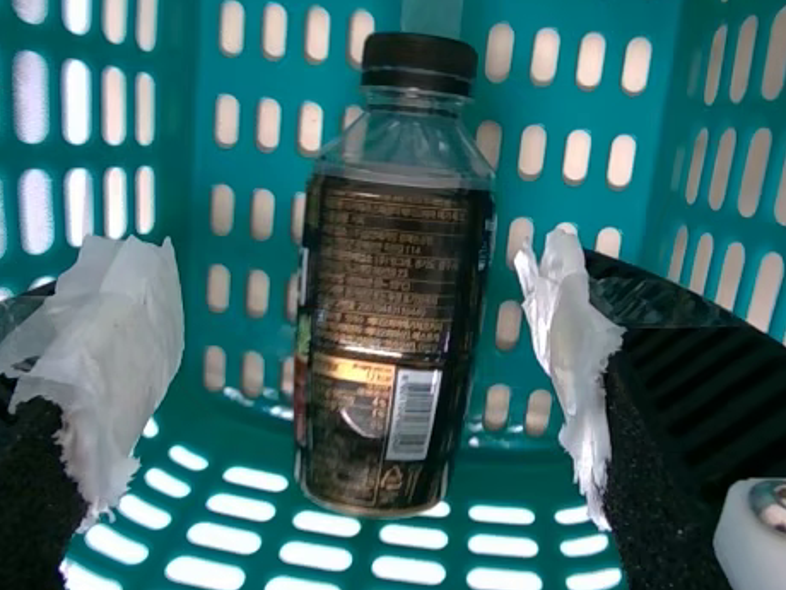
Q1. How long is the black coffee bottle in reality? No need to be exact. Say it as you would aloud.
A1. sixteen centimetres

Q2. Tell me the width of the black coffee bottle in the real world. No need to be exact. Say it as you would aloud.
A2. six centimetres

